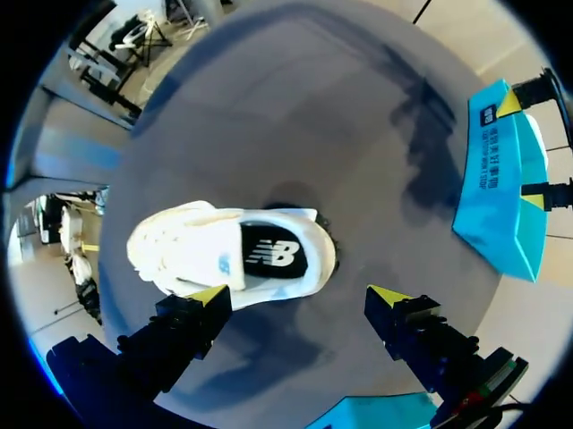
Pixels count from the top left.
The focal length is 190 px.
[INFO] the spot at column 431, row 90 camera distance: 0.249 m
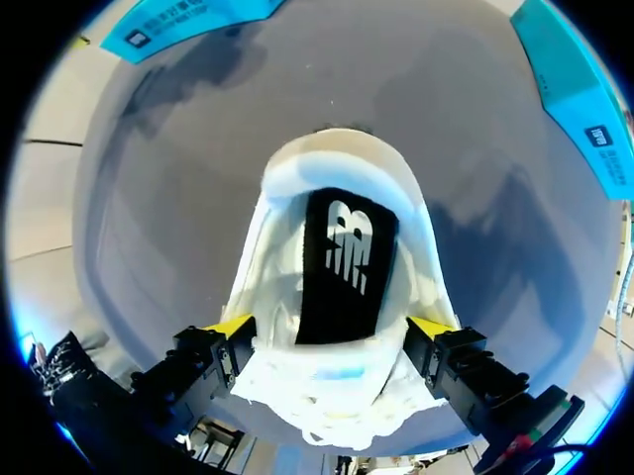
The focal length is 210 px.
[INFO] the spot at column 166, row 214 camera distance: 0.183 m
